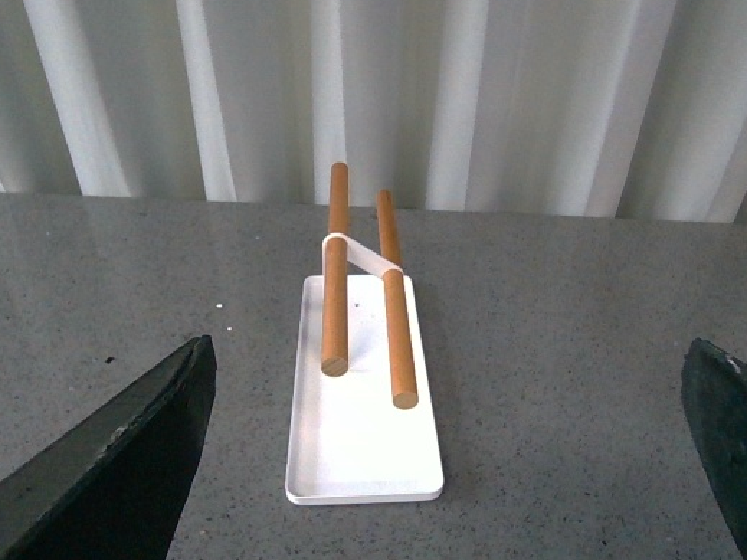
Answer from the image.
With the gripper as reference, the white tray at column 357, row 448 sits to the left.
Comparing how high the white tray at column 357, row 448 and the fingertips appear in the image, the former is lower.
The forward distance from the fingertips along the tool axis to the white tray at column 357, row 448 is 208mm.
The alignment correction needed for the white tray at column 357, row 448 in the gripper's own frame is 33mm to the left and 270mm down.
